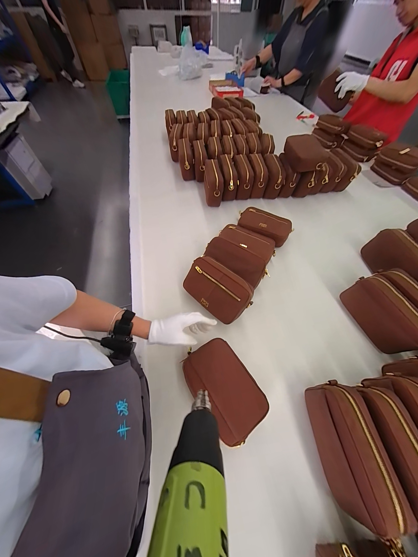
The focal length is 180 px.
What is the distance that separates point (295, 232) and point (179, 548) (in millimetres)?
797

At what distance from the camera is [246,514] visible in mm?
354

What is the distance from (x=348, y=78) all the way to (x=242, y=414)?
1568mm

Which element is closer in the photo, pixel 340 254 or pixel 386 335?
pixel 386 335

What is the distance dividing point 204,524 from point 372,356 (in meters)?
0.56

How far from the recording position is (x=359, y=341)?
520 millimetres

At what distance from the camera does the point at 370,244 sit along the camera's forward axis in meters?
0.62

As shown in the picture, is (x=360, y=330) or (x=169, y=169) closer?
(x=360, y=330)

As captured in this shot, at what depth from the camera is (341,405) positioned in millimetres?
336

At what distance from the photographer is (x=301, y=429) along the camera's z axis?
1.356ft

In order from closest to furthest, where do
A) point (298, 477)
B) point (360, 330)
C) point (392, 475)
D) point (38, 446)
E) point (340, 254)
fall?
point (38, 446)
point (392, 475)
point (298, 477)
point (360, 330)
point (340, 254)

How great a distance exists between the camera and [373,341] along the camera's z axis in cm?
49.2

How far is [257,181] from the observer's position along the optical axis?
75.4 cm

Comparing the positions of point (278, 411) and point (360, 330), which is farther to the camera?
point (360, 330)

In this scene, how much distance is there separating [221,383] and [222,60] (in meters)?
2.92

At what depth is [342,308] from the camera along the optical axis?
1.939 ft

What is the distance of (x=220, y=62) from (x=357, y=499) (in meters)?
3.09

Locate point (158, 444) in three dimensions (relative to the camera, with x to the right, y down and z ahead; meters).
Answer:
(-0.119, 0.386, 0.417)

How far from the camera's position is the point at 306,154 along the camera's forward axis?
0.70 m

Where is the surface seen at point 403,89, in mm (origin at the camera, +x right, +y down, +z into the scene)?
(968, -940, 890)

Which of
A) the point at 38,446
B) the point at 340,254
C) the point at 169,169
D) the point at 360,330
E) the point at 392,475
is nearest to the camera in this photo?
the point at 38,446

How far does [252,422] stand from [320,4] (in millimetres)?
2448

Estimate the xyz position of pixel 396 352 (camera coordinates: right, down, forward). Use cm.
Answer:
(47.9, 19.0, 45.7)
